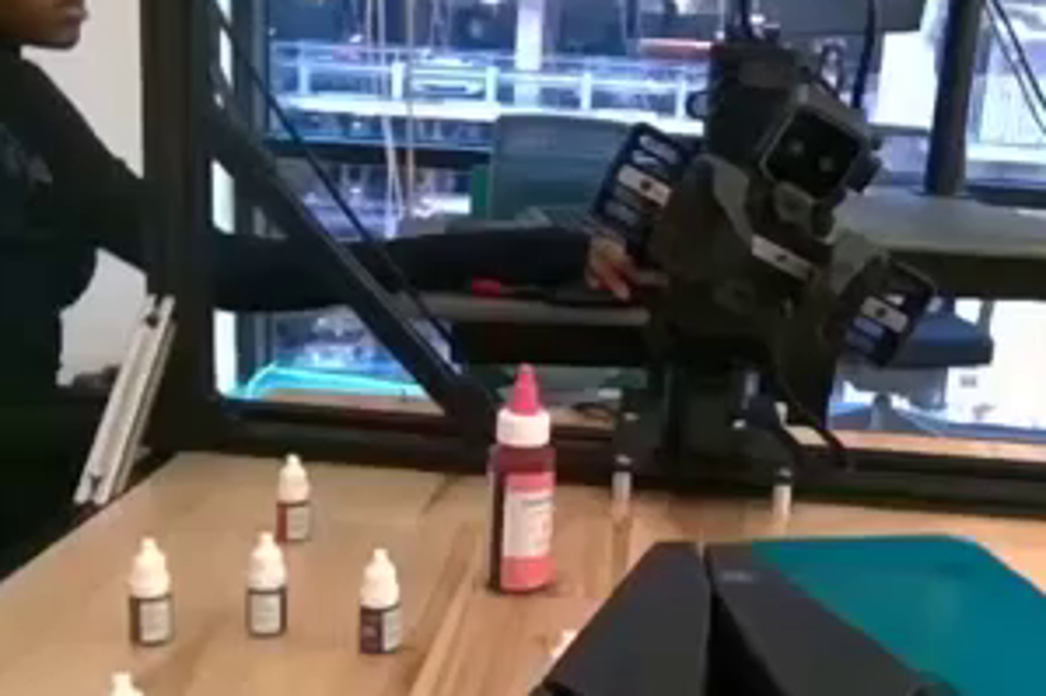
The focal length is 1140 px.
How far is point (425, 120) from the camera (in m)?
3.496
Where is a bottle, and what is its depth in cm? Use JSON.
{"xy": [526, 424], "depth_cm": 58.3}
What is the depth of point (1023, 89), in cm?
325.4
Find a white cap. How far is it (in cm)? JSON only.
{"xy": [379, 592], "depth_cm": 52.1}
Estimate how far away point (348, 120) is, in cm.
353.2
